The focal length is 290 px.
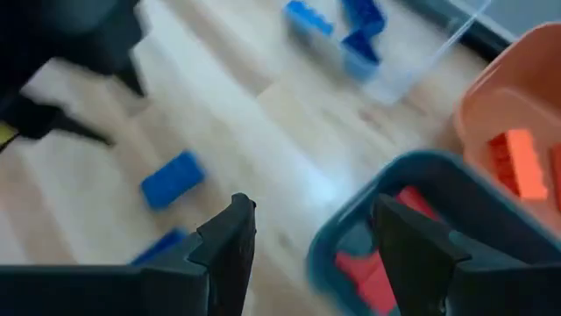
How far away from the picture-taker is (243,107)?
338 mm

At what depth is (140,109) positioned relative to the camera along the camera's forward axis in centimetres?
35.5

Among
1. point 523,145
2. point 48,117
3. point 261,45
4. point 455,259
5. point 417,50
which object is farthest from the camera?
point 261,45

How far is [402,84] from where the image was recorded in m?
0.322

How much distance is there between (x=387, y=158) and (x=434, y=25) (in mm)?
177

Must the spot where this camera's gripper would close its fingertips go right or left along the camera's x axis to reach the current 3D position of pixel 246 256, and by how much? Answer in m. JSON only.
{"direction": "left", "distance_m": 0.023}

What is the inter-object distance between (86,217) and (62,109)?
188 millimetres

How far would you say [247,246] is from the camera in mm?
92

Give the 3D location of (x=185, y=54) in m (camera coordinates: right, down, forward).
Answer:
(-0.131, -0.138, 0.372)

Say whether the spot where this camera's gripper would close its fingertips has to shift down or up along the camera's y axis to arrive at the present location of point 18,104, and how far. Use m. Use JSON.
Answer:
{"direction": "up", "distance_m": 0.050}

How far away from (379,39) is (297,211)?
8.94 inches

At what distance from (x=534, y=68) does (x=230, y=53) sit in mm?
327

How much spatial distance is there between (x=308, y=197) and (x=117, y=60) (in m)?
0.206

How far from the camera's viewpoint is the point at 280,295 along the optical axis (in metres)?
0.273

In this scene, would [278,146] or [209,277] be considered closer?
[209,277]

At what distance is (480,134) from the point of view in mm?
291

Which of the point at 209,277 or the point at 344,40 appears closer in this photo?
the point at 209,277

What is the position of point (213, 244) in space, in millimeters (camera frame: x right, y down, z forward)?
(-17, 20, 68)

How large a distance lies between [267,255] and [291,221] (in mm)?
41

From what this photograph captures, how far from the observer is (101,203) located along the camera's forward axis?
12.72 inches

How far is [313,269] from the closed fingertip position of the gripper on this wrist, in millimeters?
115

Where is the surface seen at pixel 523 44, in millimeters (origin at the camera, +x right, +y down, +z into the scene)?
(206, -100, 243)

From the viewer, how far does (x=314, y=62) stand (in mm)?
345

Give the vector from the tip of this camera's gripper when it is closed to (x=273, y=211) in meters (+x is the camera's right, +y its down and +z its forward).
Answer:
(-0.022, 0.035, 0.188)

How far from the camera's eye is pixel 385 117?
313 millimetres

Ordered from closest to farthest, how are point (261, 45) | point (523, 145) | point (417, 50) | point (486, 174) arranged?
point (523, 145)
point (486, 174)
point (417, 50)
point (261, 45)

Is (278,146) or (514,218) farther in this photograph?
(278,146)
